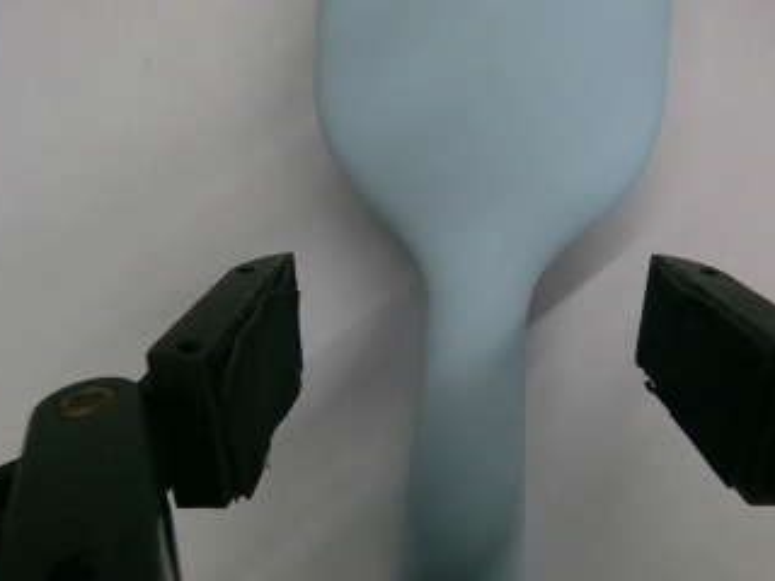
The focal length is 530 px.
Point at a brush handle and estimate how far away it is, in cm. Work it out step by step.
Position in the image: (466, 502)
Edge pixels: (416, 427), (523, 430)
Size in the image = sqrt((523 - 416)^2 + (430 - 427)^2) = 107 px
Physical size: about 1.9 cm
Depth = focal length * physical size / size in the image = 530 * 1.9 / 107 = 9.4 cm
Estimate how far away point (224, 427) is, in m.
0.068
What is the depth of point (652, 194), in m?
0.138
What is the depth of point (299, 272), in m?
0.132
